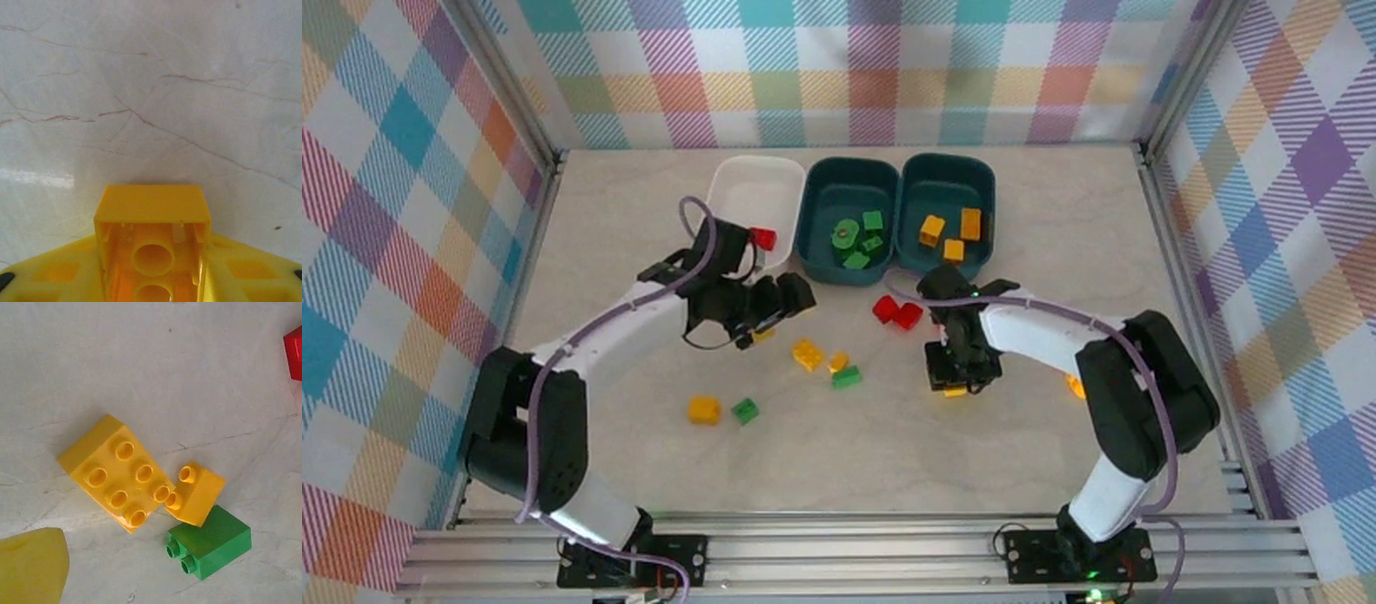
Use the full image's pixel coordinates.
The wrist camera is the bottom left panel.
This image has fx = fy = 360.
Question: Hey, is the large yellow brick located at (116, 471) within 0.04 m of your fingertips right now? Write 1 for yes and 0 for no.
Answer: 0

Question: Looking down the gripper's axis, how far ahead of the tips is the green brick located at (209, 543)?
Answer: 0.079 m

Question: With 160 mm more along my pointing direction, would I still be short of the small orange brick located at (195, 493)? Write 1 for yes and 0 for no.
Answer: 0

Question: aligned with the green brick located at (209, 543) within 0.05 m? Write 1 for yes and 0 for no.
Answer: 0

